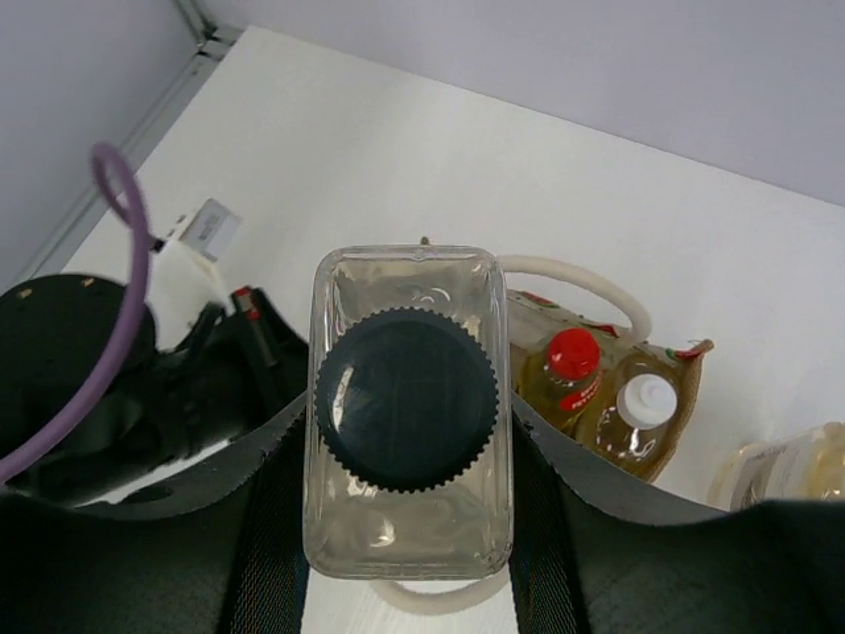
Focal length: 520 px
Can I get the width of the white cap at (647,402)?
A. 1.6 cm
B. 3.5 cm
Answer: B
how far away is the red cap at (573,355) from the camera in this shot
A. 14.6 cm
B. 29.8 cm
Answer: B
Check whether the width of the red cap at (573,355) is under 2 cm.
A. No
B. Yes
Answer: A
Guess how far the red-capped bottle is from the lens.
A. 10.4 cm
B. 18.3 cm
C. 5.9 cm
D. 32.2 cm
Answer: D
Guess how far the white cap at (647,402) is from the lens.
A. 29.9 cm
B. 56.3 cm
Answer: A
